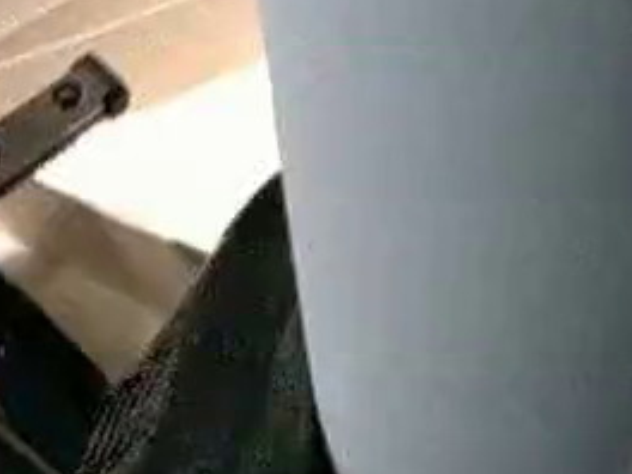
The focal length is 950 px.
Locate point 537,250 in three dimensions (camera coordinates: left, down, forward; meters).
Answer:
(-0.013, 0.001, 0.054)

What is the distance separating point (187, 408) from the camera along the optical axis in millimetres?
71

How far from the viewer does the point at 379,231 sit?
0.06 meters

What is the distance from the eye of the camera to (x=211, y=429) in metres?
0.07

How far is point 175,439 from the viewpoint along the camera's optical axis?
6.9 cm

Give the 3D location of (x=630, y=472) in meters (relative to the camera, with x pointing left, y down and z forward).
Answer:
(-0.021, 0.016, 0.064)

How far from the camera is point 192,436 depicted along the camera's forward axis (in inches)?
2.72

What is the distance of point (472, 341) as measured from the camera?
6.0 centimetres

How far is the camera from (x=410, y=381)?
2.55 inches

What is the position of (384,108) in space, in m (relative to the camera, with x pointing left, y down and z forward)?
(-0.004, -0.007, 0.053)

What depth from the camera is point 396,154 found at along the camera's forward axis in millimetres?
54

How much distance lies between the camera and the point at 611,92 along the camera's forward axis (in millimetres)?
47

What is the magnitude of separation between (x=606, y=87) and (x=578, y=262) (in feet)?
0.04
